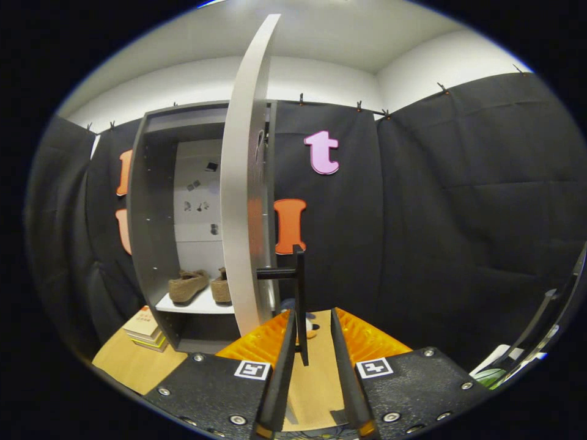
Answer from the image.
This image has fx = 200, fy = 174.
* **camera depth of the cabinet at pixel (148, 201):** 45.3 centimeters
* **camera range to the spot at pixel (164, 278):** 49.9 centimeters
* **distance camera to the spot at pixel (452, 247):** 62.7 centimeters
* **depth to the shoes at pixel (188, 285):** 45.5 centimeters
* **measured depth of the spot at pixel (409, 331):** 78.1 centimeters
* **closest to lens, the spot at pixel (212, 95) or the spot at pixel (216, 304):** The spot at pixel (216, 304)
